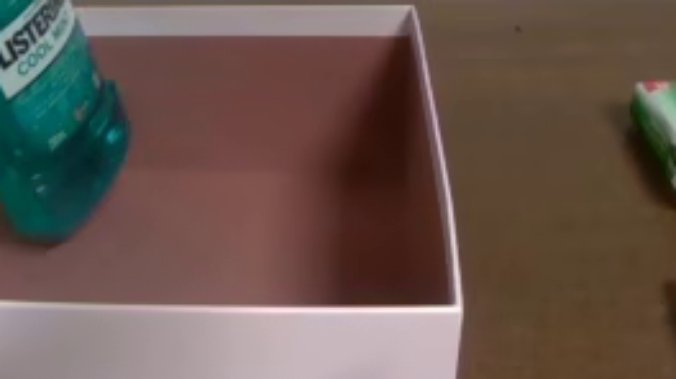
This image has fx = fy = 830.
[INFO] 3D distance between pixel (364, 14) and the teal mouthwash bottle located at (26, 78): 15.0 cm
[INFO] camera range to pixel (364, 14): 37.1 cm
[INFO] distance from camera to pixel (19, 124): 31.4 cm
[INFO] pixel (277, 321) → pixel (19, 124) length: 15.6 cm
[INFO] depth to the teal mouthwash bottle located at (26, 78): 30.7 cm
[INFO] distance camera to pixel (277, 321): 21.7 cm
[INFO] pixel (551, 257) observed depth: 38.0 cm
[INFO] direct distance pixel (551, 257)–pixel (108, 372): 21.7 cm
